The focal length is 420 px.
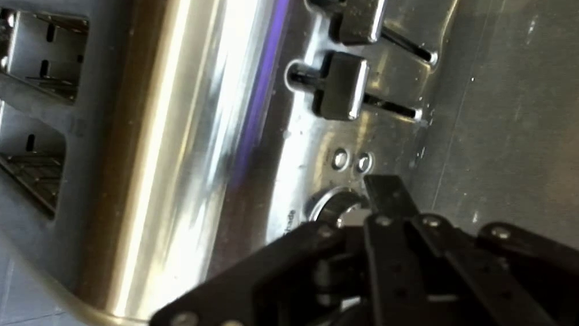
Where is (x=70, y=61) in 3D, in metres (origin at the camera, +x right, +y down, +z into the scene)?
(-0.158, -0.073, 0.311)

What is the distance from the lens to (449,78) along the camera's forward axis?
0.939 feet

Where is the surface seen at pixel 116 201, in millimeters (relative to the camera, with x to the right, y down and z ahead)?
(-68, 15, 169)

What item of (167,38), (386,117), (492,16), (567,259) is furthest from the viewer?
(492,16)

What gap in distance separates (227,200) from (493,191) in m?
0.176

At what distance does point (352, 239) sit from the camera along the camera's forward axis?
12.6 cm

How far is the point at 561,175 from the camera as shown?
238 mm

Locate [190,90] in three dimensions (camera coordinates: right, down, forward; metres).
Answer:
(-0.038, -0.028, 0.164)

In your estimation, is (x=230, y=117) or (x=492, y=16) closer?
(x=230, y=117)

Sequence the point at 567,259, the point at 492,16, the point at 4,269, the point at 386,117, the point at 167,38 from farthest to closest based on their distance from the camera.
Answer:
the point at 4,269
the point at 492,16
the point at 386,117
the point at 167,38
the point at 567,259

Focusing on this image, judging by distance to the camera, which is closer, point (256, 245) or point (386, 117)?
point (256, 245)

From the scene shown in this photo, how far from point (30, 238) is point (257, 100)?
12.7cm

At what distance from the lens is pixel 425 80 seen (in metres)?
0.247

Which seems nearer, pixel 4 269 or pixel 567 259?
pixel 567 259

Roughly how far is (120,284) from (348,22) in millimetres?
145

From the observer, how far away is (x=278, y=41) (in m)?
0.174

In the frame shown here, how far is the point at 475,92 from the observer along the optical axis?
10.77 inches

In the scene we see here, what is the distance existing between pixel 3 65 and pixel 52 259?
0.549 feet

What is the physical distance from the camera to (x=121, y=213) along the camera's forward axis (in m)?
0.168

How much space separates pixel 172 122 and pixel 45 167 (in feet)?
0.525

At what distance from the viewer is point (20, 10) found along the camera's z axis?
10.54 inches

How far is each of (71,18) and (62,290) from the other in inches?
5.38

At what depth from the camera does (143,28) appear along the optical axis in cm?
16.3
